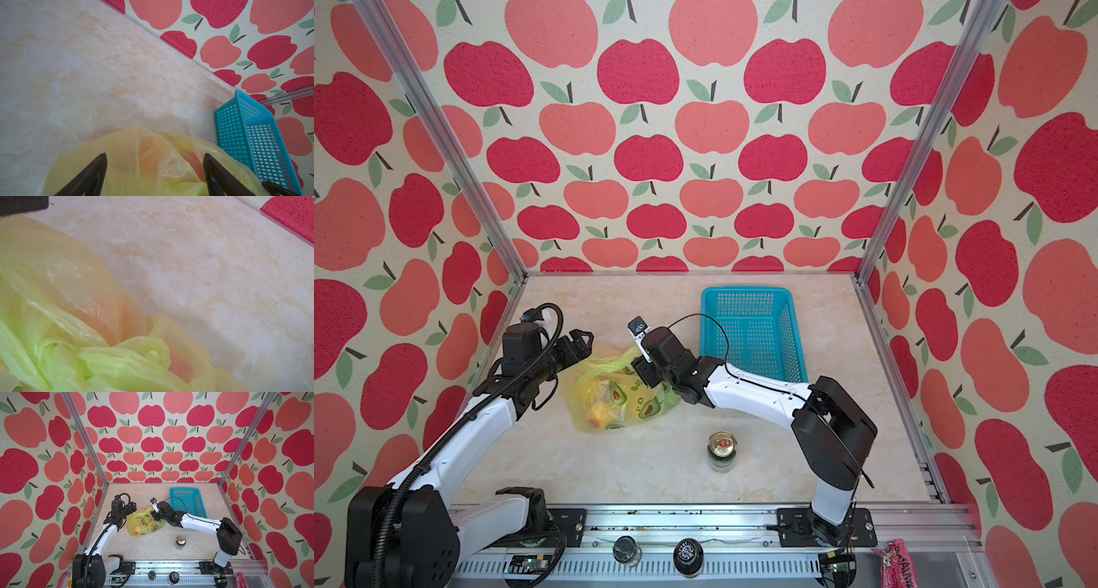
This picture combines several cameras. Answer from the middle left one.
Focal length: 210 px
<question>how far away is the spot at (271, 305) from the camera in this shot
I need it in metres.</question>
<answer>The camera is 0.314 m from the spot at (271, 305).</answer>
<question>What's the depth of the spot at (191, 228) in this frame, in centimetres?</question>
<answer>About 39.0 cm from the camera.</answer>
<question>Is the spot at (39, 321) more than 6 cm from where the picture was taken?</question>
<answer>Yep.</answer>
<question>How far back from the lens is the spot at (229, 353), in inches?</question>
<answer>The depth is 10.7 in.</answer>
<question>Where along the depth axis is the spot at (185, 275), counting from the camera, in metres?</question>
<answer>Looks like 0.334 m.</answer>
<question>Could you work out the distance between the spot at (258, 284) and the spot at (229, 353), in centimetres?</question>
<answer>Looks like 12.8 cm.</answer>
